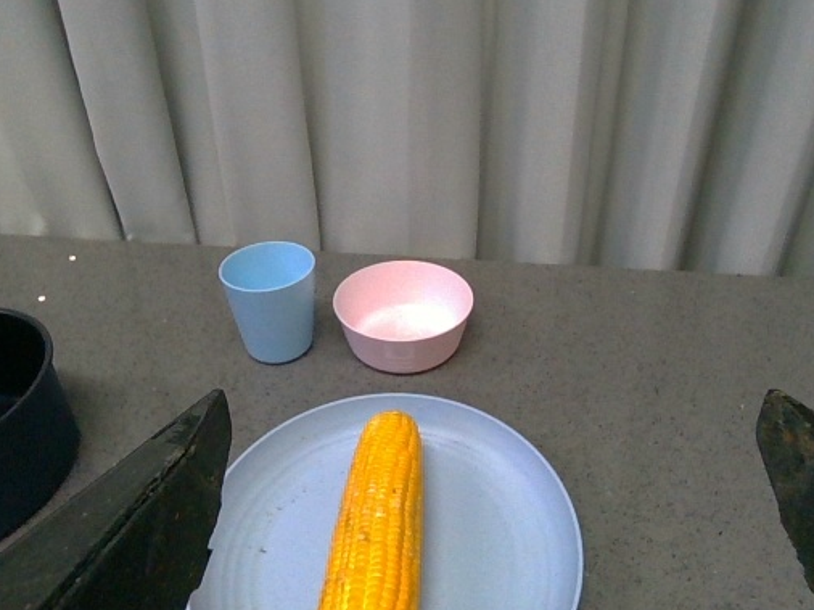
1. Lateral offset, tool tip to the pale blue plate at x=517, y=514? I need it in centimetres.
Right 4.7 centimetres.
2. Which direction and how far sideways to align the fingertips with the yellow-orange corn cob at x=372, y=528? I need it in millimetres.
Left 39 millimetres.
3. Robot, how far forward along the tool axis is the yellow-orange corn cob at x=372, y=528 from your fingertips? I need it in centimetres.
15.1 centimetres.
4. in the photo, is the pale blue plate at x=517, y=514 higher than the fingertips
No.
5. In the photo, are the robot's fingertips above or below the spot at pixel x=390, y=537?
Above.
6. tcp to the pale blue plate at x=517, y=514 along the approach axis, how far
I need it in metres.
0.195 metres.
